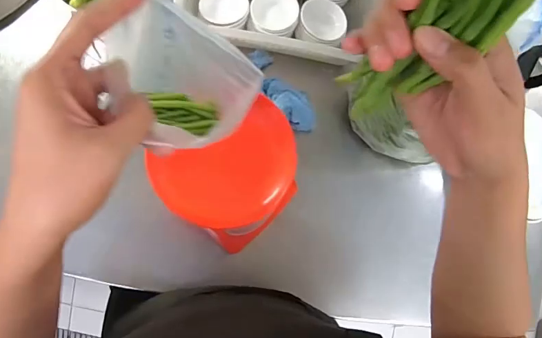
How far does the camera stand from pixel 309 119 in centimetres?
63.5

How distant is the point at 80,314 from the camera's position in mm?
1327

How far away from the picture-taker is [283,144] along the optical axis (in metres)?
0.485

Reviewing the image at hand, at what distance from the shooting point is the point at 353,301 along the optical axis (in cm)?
67.5

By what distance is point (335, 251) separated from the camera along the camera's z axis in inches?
26.85

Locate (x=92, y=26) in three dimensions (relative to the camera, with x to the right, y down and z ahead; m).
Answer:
(-0.096, -0.082, 0.211)

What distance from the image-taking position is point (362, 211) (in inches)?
26.71

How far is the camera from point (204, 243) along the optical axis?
63.8 cm

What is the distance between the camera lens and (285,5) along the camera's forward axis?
0.619 meters

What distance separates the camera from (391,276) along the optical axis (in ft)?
2.202
